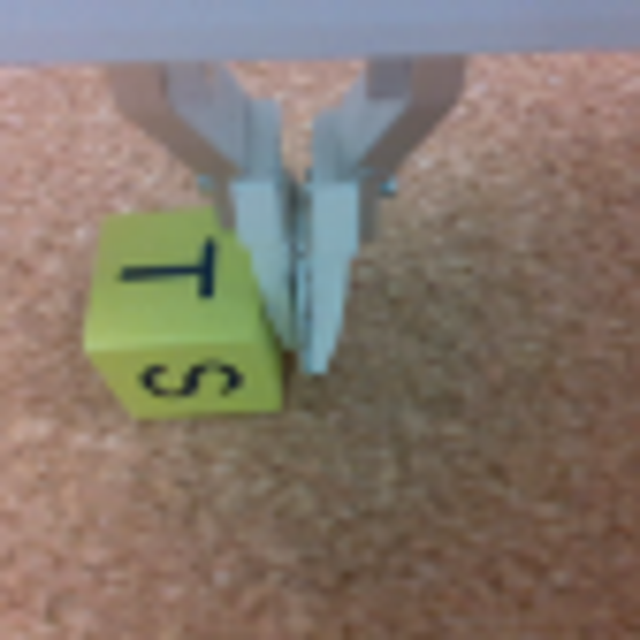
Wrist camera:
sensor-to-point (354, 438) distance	18.0cm
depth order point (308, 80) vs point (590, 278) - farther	point (308, 80)
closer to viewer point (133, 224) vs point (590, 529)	point (590, 529)
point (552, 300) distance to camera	19.3cm
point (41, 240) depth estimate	21.7cm
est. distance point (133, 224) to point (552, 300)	12.5cm
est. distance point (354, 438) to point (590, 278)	7.0cm
